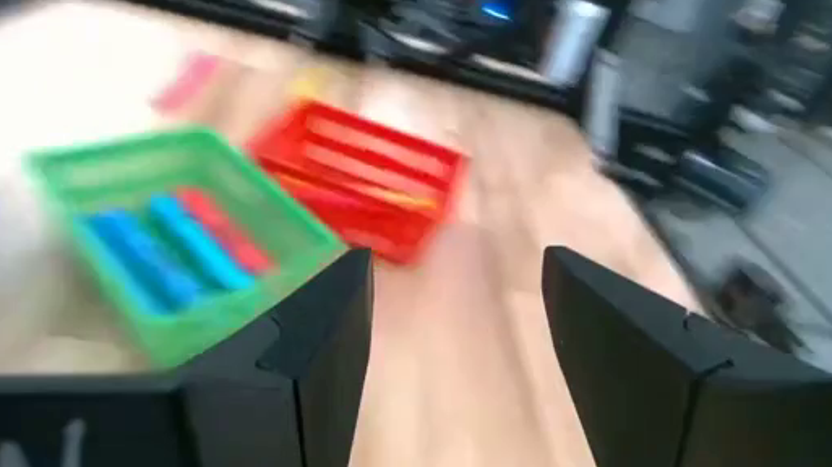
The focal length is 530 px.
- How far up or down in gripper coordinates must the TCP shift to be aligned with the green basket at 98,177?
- down 51 mm
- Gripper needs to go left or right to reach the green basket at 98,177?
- left
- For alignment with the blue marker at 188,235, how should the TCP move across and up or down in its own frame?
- left 151 mm, down 87 mm
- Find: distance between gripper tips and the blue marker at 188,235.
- 263 mm
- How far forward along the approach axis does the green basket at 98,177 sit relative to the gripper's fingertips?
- 206 mm
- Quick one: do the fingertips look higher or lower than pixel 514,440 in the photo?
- higher
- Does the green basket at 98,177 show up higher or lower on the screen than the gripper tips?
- higher
